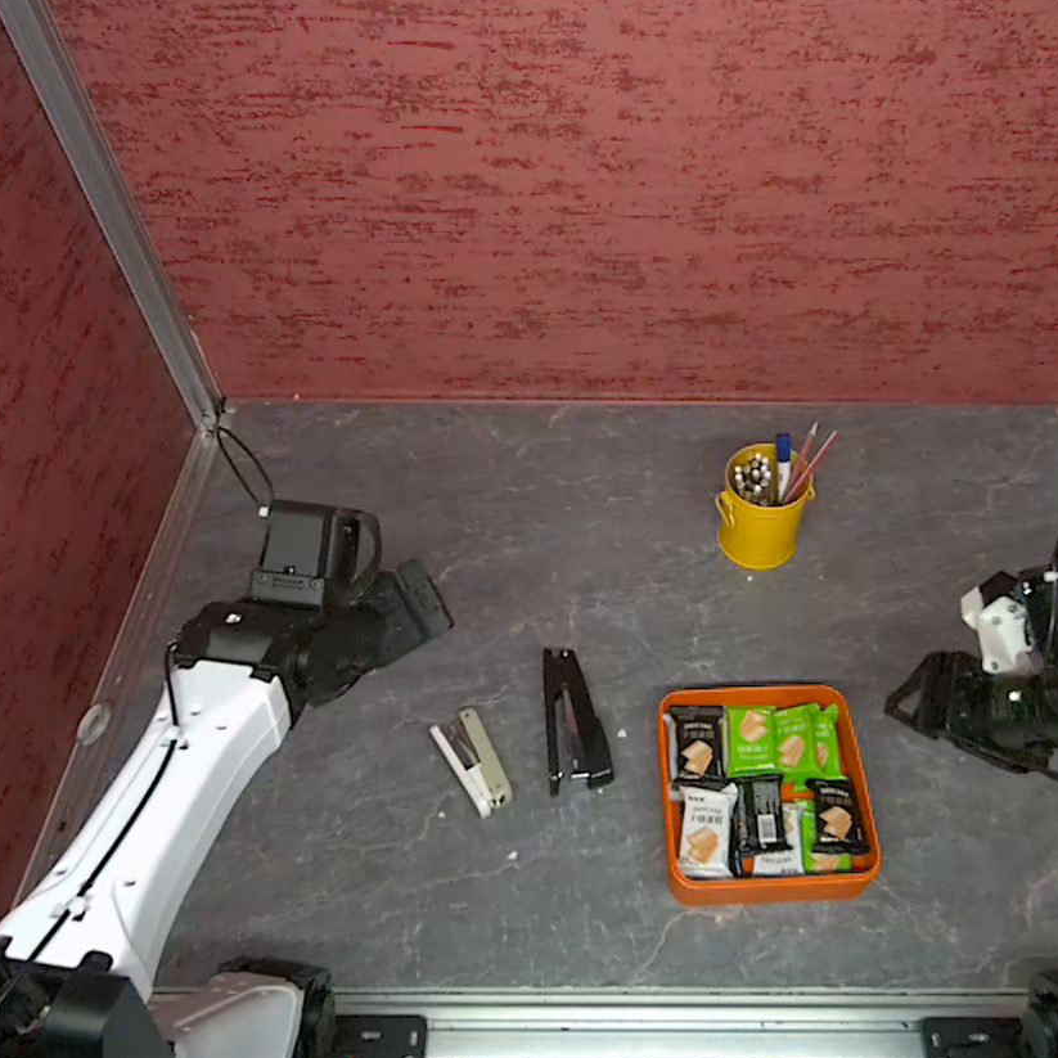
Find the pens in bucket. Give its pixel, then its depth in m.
(780, 475), 1.040 m
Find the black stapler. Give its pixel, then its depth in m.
(577, 751), 0.908 m
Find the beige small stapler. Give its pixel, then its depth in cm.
(480, 773), 88.9 cm
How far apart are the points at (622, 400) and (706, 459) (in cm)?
16.7
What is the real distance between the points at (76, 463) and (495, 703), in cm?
50.7
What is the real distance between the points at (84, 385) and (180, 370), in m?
0.21
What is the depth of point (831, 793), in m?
0.88
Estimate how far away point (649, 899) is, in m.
0.84
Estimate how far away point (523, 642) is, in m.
1.01
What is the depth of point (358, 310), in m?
1.16
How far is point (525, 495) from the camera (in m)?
1.14
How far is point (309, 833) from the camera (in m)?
0.88
